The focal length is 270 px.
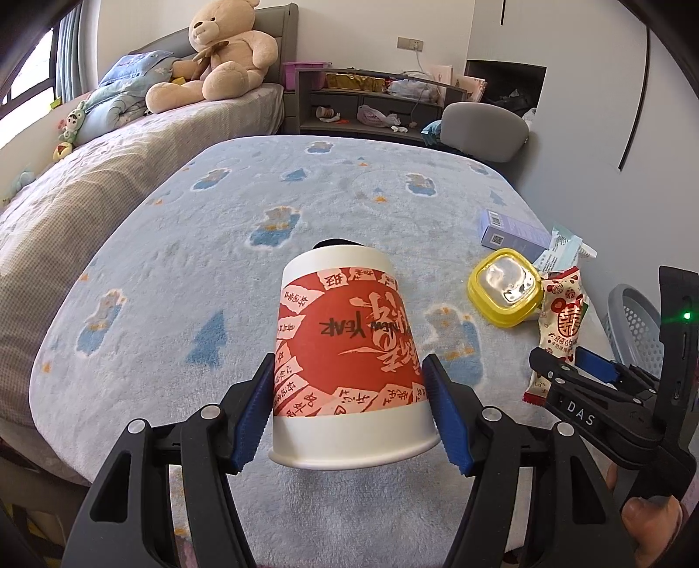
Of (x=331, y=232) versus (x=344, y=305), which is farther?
(x=331, y=232)

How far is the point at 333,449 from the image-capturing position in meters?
0.074

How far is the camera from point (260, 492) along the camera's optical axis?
125mm

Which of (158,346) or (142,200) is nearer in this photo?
(158,346)

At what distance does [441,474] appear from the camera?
0.460 feet

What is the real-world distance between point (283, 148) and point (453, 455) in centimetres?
57.0

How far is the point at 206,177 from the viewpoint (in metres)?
0.387

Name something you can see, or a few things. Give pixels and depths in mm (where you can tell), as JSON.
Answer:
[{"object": "grey chair", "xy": [480, 126], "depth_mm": 733}, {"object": "teddy bear", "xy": [223, 57]}]

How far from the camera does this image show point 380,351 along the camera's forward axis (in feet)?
0.293

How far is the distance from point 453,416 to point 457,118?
1.007 m

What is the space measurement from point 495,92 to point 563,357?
66.98 inches

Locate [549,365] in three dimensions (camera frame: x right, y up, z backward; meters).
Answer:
(0.144, -0.049, -0.152)

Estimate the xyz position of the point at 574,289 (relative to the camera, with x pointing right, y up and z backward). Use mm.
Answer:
(200, 8, -179)

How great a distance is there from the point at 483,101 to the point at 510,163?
0.631 m

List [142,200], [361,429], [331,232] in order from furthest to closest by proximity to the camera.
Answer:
[142,200] → [331,232] → [361,429]

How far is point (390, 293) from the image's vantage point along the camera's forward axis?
0.105 metres

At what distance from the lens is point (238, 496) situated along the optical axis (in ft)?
0.395

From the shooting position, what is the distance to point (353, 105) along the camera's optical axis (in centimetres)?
126.8
